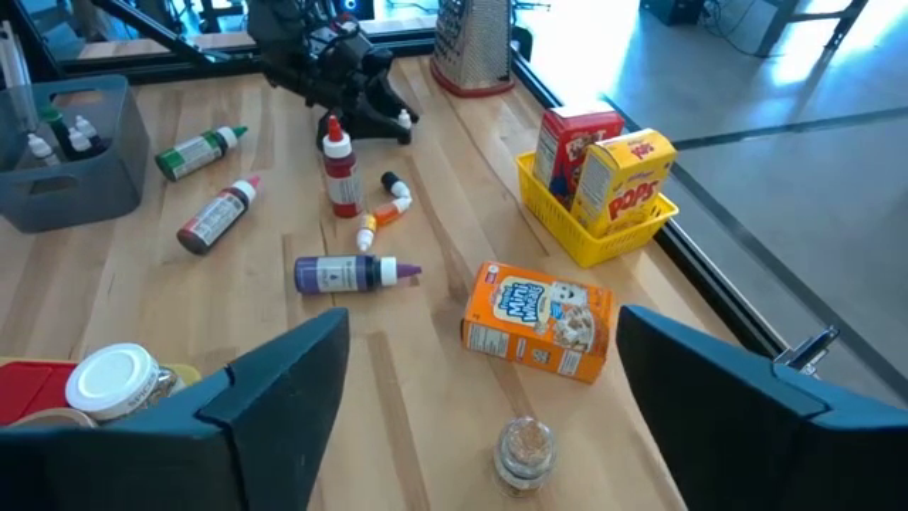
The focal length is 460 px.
> Moving the white cap seen at (111, 381) which way, right or left, would make it less off-centre in the picture?
Options: left | right
right
> Sweeping your gaze down the frame from its upper edge, which would you notice first, the purple bottle seen at (332, 274) or the white cap seen at (111, 381)?
Options: the purple bottle | the white cap
the purple bottle
> Starting at the purple bottle seen at (332, 274) in the picture, which horizontal direction leads toward the white cap seen at (111, 381), left or right?
Options: right | left
left
